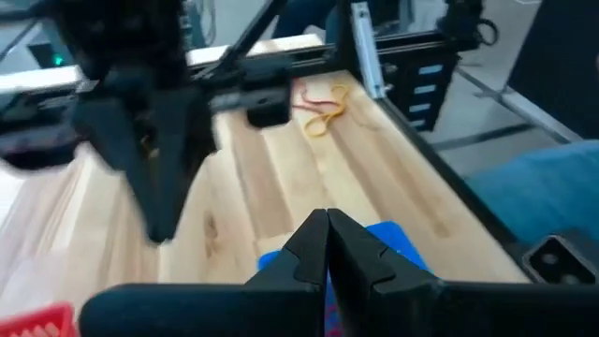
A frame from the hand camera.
sensor-to-point at (181, 143) distance - 6in.
the point at (259, 254) z distance from camera - 11in.
the point at (65, 132) distance from lens - 7in.
the point at (231, 20) distance from the point at (181, 143) - 114in.
